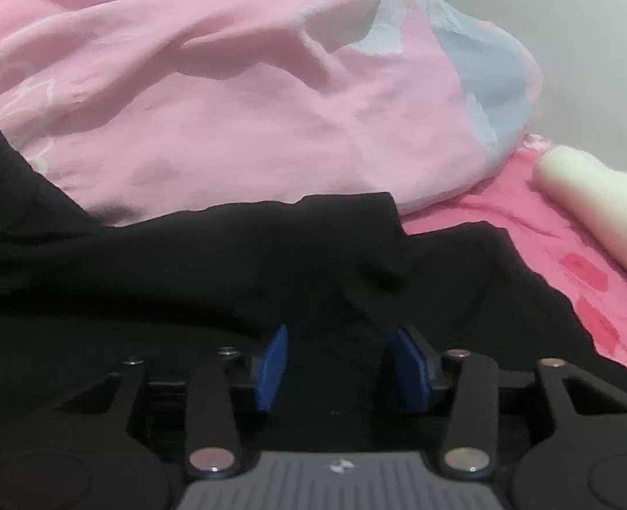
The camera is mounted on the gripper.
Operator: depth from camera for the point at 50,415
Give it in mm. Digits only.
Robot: 69
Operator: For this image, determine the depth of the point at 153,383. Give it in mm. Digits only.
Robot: 94
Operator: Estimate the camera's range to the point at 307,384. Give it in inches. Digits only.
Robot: 6
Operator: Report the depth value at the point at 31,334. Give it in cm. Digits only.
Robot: 12
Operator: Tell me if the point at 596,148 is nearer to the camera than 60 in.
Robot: Yes
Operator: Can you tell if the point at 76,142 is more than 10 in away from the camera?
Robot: No
